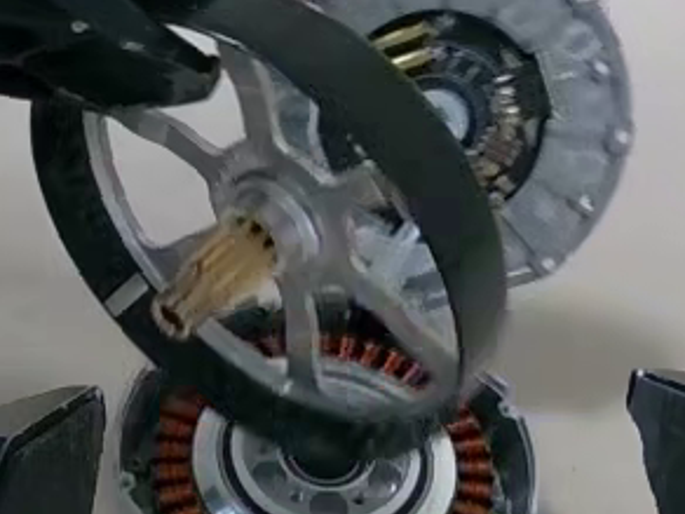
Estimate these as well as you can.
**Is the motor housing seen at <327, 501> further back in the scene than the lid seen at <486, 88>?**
no

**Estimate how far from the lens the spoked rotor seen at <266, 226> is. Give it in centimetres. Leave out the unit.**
14

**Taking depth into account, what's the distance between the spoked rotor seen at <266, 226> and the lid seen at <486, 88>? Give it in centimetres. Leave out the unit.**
10

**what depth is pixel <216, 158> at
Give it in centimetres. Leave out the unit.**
14

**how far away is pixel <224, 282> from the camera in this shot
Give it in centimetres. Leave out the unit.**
14

